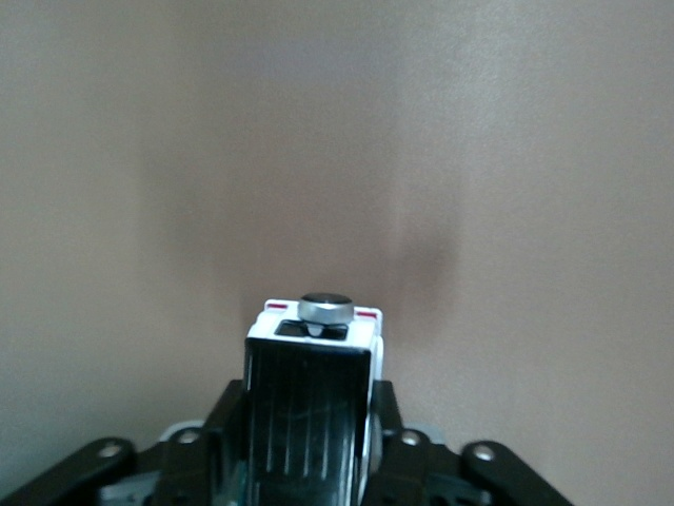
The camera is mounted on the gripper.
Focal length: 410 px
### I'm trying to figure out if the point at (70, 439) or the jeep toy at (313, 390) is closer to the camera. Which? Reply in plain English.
The jeep toy at (313, 390) is in front.

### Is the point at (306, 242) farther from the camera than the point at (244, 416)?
yes

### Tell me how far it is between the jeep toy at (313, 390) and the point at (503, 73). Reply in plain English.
It's about 13.0 centimeters.

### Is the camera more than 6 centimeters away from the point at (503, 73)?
yes

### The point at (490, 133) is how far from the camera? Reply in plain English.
The depth is 14.9 centimeters.

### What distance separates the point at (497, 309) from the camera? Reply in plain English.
It's about 15.5 centimeters away.

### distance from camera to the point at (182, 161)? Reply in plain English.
It's roughly 15.8 centimeters from the lens.

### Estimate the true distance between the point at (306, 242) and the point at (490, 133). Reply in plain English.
Roughly 8.0 centimeters.

